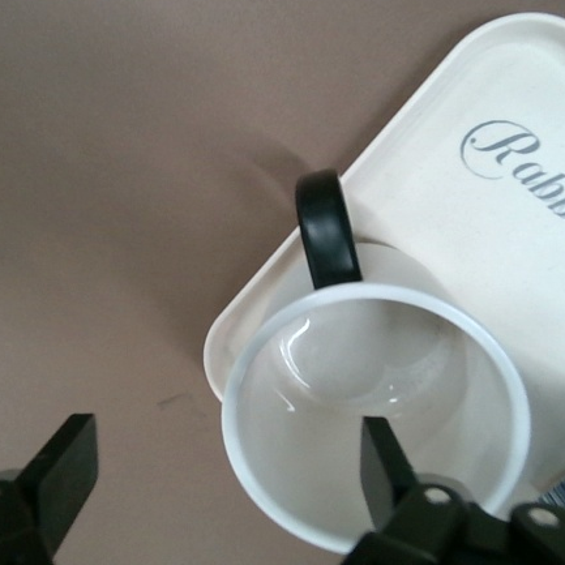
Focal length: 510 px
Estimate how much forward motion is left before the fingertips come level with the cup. The cup is 0.077 meters ahead.
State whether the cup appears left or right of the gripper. The cup? right.
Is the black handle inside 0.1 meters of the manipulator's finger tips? yes
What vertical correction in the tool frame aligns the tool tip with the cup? Should be 0.018 meters up.
